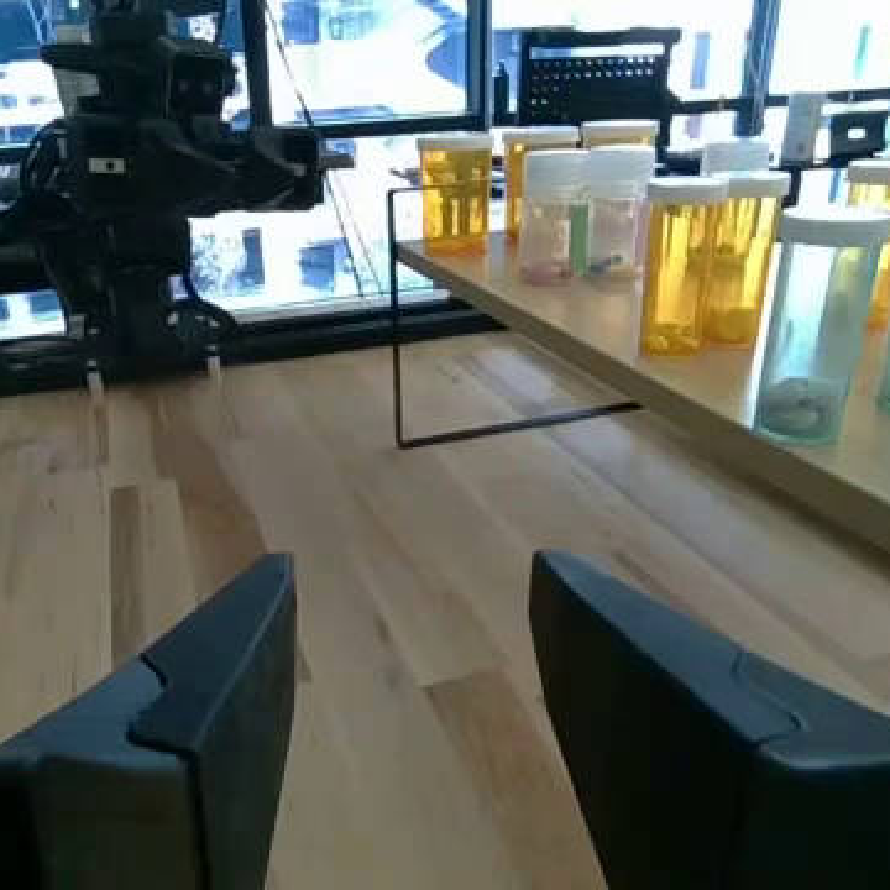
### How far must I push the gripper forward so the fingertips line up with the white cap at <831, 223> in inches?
4.2

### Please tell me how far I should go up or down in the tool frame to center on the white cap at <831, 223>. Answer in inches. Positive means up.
+1.5

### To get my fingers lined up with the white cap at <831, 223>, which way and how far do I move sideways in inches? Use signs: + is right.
+4.2

